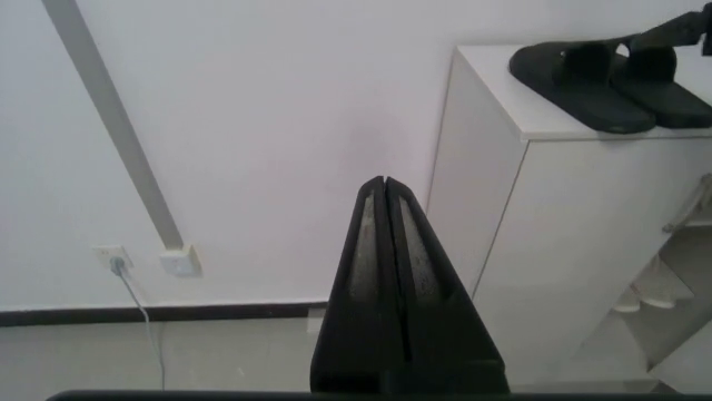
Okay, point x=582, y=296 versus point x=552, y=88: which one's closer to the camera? point x=552, y=88
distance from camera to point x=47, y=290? around 86.5 centimetres
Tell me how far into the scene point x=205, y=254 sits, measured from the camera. around 80.0 centimetres
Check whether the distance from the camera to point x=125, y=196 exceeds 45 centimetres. yes
